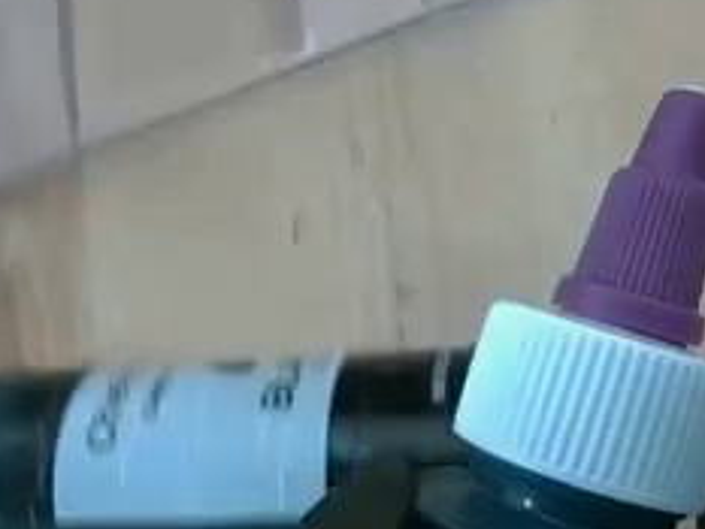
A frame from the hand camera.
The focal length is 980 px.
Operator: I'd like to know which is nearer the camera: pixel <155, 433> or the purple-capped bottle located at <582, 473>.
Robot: the purple-capped bottle located at <582, 473>
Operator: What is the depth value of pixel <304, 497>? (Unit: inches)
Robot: 4.8 inches
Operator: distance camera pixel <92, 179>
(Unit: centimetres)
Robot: 17.7 centimetres
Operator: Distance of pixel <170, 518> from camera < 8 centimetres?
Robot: no
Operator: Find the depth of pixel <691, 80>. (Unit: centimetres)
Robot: 15.8 centimetres
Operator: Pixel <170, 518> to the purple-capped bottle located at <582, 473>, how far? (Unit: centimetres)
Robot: 6.3 centimetres
